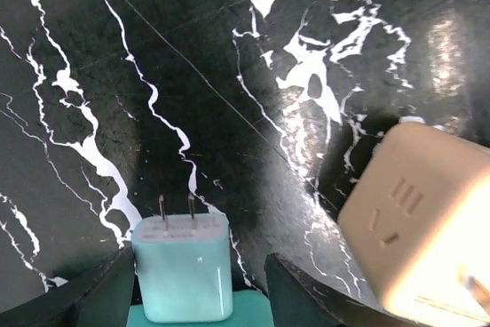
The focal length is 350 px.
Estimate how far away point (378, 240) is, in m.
0.123
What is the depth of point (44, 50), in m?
0.138
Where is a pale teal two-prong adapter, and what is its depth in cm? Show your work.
Location: (183, 264)
Endpoints: (179, 215), (185, 321)
Apparent size = √((185 - 179)² + (321 - 215)²) = 106 px
True size ≈ 4.8 cm
Depth = focal length · true size / apparent size = 350 · 4.8 / 106 = 15.8 cm
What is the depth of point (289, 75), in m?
0.139
